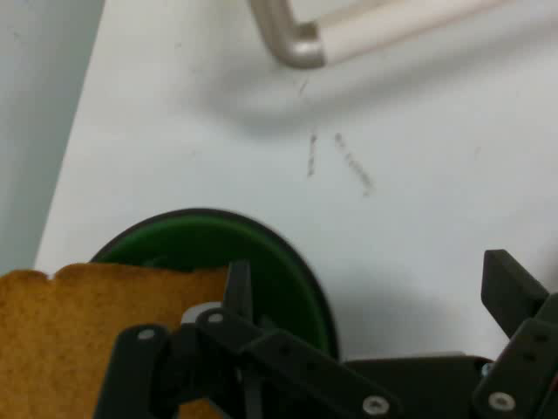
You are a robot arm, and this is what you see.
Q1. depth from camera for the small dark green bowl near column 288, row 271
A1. roughly 8.8 in

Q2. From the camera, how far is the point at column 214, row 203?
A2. roughly 11.0 in

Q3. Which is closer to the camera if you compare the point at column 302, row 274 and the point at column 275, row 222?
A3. the point at column 302, row 274

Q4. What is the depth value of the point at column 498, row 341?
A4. roughly 9.2 in

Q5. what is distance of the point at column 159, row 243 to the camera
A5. roughly 9.4 in

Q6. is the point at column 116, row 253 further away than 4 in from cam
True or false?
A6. true

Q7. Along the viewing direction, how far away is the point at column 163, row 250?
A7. roughly 9.3 in

